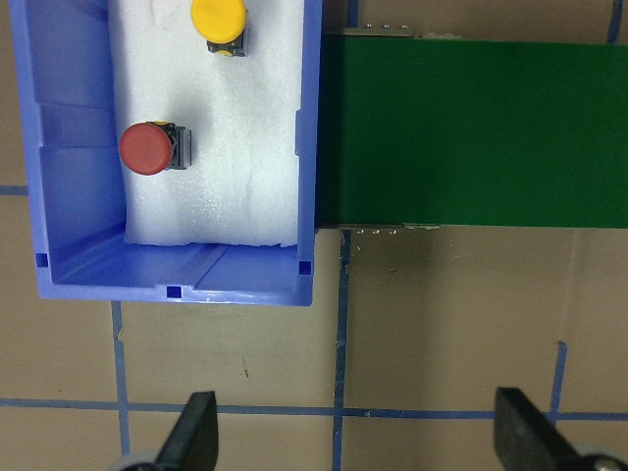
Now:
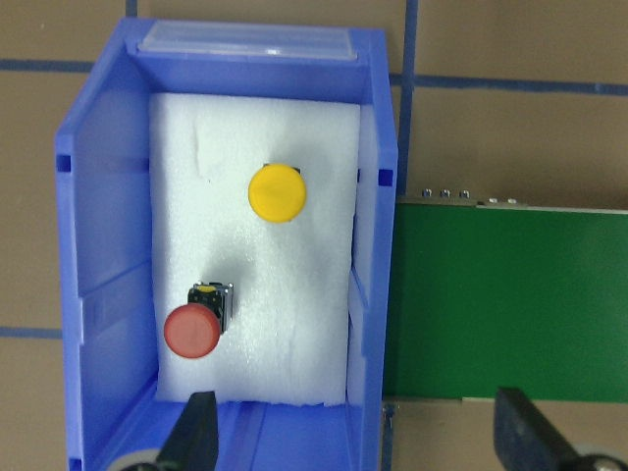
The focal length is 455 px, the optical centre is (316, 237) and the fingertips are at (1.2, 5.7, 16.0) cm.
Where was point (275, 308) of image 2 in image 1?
[231, 153]
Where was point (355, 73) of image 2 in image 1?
out of view
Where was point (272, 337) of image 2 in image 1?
[230, 181]
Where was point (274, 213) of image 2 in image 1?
[216, 31]
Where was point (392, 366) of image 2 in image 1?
[337, 195]
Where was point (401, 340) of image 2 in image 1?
[344, 172]
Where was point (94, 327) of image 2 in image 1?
[54, 139]
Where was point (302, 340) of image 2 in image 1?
[258, 184]
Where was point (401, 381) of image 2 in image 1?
[346, 210]
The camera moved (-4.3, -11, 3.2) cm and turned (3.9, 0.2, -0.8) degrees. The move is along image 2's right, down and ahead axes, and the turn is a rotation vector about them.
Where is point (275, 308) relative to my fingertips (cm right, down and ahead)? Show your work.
In image 1: (231, 153)
Lens distortion: small
Without the rotation = (231, 153) rotated by (-3.9, -0.2, 0.8) degrees = (231, 183)
Disparity in y = 183 - 308 = -125 px
Pixels from centre = 183 - 237 = -54 px
Depth = (focal length · move down - pixels from centre · move ahead) / disparity = (455 · (-11) - (-54) · 3.2) / (-125) = (-5005 - (-172.8)) / (-125) = -4832.2 / (-125) = 38.7 cm
Right of the camera = (x - centre x) · depth / focal length = (275 - 316) · 38.7 / 455 = -3.5 cm
Down from the camera = (y - centre y) · depth / focal length = (308 - 237) · 38.7 / 455 = 6.0 cm
Offset = (right, down, depth) - fingertips = (-3.5, 6.0, 38.7) - (1.2, 5.7, 16.0) = (-4.7, 0.3, 22.7) cm
Between the fingers? no
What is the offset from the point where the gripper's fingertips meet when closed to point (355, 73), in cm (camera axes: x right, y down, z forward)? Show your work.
In image 1: out of view, so can't triangulate
Depth ≈ 33.6 cm
Right of the camera = (x - centre x) · depth / focal length = (355 - 316) · 33.6 / 455 = 2.9 cm
Down from the camera = (y - centre y) · depth / focal length = (73 - 237) · 33.6 / 455 = -12.1 cm
Offset = (right, down, depth) - fingertips = (2.9, -12.1, 33.6) - (1.2, 5.7, 16.0) = (1.7, -17.8, 17.6) cm
Between the fingers? no
